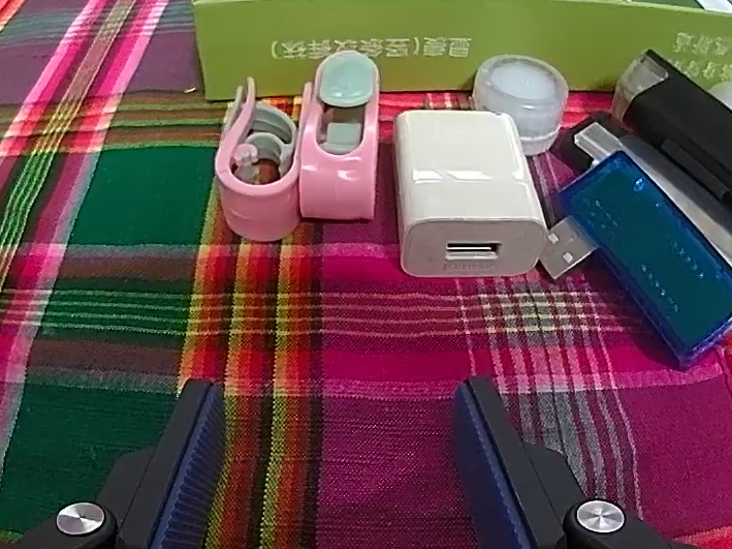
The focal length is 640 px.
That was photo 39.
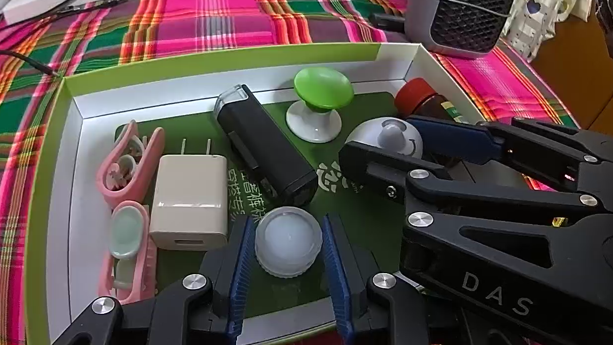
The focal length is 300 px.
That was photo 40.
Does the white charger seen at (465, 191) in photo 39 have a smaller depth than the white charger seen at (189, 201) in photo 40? no
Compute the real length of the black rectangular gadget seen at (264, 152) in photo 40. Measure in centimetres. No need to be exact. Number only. 7
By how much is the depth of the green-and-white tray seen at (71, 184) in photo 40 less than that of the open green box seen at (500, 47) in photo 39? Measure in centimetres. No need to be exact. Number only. 5
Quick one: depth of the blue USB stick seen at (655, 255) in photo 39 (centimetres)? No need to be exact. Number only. 13
